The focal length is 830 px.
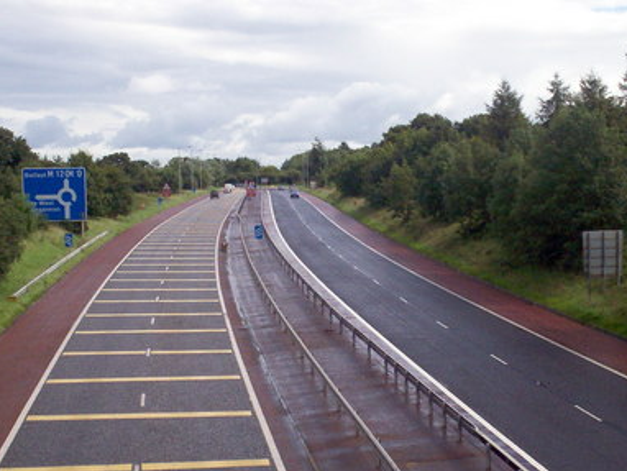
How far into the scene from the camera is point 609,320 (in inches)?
1214

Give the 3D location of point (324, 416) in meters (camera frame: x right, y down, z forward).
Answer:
(0.26, 4.30, 19.57)

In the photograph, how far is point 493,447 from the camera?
1514 cm

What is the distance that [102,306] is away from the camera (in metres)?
35.9

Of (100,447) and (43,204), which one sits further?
(43,204)

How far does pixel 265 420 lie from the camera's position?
19.2m

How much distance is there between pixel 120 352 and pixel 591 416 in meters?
14.9

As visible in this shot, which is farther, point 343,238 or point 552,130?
point 343,238

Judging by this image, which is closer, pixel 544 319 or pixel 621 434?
pixel 621 434

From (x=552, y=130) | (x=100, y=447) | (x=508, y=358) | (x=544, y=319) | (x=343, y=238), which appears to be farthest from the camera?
(x=343, y=238)

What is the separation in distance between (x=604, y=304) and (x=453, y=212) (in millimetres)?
21879

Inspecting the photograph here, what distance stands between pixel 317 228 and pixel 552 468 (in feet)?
208

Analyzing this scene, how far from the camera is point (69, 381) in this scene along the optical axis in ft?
75.5

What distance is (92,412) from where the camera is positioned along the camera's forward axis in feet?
65.2

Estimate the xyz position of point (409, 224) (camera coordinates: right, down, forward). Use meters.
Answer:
(8.29, -0.98, 71.31)

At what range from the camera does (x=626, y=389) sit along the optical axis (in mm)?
21993

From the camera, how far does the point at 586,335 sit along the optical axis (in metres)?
29.7

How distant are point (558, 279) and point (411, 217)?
33859 mm

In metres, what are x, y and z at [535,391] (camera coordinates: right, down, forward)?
(5.89, 4.13, 21.68)

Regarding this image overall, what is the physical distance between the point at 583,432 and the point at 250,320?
56.4 ft

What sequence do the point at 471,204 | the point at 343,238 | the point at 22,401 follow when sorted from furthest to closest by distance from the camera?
the point at 343,238 > the point at 471,204 > the point at 22,401

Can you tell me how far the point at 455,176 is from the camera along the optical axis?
55685 mm

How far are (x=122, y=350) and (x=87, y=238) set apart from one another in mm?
34287
